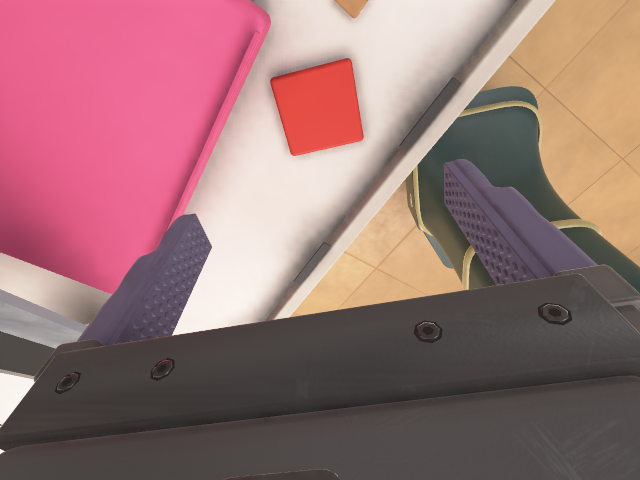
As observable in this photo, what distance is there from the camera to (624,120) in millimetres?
1157

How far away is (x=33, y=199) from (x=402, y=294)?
150.0cm

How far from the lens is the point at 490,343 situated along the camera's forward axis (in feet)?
0.18

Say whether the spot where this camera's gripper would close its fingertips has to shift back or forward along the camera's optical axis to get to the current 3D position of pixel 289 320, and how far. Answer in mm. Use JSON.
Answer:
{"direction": "back", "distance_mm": 84}

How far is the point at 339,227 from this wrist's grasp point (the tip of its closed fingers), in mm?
237

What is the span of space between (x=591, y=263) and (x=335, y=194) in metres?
0.30

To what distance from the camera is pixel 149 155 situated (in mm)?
293

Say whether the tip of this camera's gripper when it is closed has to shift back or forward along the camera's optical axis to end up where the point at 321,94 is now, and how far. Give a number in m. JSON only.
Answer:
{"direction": "forward", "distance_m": 0.152}

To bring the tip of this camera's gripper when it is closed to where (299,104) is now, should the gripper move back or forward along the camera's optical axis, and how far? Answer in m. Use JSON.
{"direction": "forward", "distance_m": 0.157}

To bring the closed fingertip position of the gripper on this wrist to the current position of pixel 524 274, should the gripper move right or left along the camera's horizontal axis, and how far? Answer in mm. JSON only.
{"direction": "right", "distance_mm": 52}

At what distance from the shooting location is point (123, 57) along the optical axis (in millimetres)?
250

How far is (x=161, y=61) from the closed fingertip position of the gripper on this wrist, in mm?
196

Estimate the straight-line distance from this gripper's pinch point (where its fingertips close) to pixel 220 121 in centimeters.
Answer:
16.4

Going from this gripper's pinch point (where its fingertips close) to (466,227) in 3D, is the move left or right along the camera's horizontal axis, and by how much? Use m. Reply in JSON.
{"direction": "right", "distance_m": 0.054}

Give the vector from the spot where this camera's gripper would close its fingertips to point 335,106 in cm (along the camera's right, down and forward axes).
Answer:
(1.5, -10.9, 15.8)

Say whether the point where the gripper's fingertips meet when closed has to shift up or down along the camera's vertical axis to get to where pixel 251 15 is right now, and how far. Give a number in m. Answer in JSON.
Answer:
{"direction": "up", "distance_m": 0.144}

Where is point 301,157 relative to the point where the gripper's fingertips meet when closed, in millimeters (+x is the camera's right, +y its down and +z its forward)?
(-19, -71, 195)

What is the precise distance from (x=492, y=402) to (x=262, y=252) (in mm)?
382

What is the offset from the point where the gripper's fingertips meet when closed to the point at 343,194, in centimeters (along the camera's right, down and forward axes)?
(2.7, -3.6, 21.9)

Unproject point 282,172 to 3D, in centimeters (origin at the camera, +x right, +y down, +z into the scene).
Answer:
(-4.0, -7.2, 35.6)
